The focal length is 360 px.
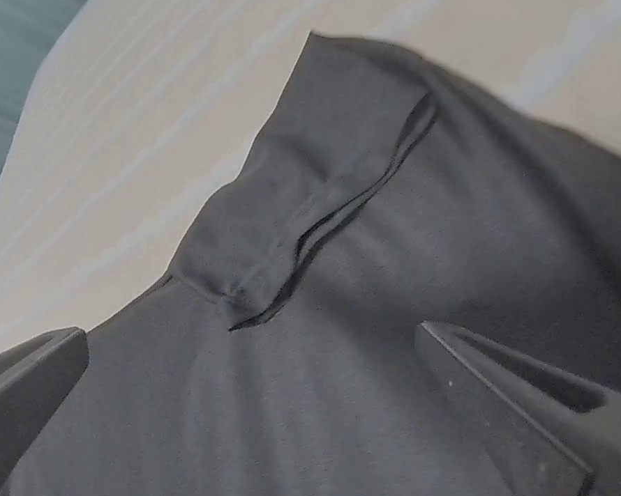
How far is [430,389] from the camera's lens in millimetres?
128

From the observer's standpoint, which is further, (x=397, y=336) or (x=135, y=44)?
(x=135, y=44)

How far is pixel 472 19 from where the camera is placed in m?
0.145

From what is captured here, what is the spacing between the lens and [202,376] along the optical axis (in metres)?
0.186

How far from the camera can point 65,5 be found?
3.435ft

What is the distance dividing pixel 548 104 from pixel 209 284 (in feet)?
0.555

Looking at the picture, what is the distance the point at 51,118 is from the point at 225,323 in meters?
0.664

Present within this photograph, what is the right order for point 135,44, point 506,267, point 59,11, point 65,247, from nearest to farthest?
point 506,267 < point 65,247 < point 135,44 < point 59,11

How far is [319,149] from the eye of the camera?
6.38 inches

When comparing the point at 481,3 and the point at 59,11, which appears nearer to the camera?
the point at 481,3

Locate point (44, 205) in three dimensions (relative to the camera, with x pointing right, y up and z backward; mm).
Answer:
(-371, 42, -425)

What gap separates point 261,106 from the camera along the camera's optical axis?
8.41 inches

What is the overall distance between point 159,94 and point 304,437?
0.995 ft

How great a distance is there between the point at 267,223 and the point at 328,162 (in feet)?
0.127

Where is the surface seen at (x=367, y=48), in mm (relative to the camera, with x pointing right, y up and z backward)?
(30, 91, -153)

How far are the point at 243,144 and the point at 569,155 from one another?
6.70 inches

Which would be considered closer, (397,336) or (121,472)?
(397,336)

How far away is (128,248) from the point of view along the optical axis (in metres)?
0.261

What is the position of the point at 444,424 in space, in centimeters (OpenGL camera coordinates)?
(4.7, -6.2, -12.3)

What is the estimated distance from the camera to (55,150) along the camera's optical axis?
472 millimetres

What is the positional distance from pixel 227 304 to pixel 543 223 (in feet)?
0.437

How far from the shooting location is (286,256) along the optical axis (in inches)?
6.13

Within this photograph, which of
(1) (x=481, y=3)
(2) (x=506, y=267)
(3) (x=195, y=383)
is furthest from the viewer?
(3) (x=195, y=383)
